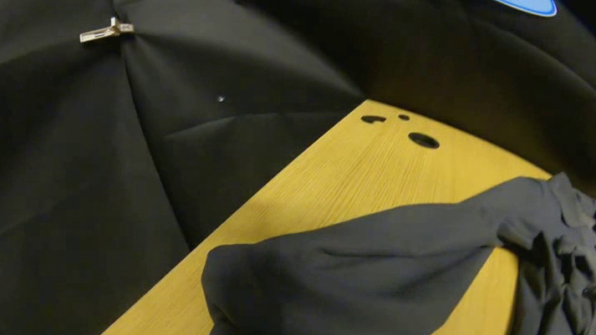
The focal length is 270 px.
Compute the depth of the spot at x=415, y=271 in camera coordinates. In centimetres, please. Approximately 18.6 cm.
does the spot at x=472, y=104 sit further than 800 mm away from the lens No.
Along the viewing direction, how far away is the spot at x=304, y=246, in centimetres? That's 19.3 cm.
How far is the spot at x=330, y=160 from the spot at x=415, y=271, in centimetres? My estimate is 18.5 cm.
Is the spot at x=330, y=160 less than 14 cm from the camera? No.
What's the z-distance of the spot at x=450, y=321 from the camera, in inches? That's 5.8 in.
